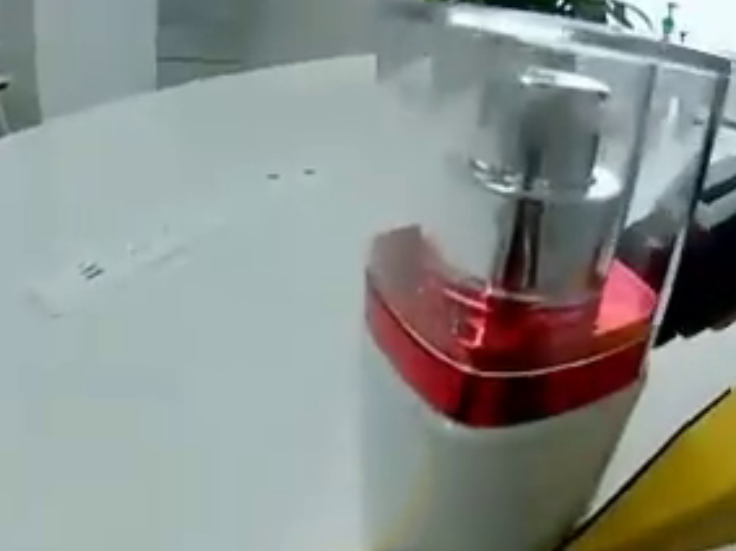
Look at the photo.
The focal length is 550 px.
3D dist the spot at pixel x=269, y=35 to the spot at pixel x=482, y=380:
309.2 centimeters
3D dist the spot at pixel x=84, y=188 to the spot at pixel x=128, y=87:
231.1 centimeters
3D dist the spot at pixel x=706, y=237 to the spot at pixel x=287, y=489:
16.9 centimeters
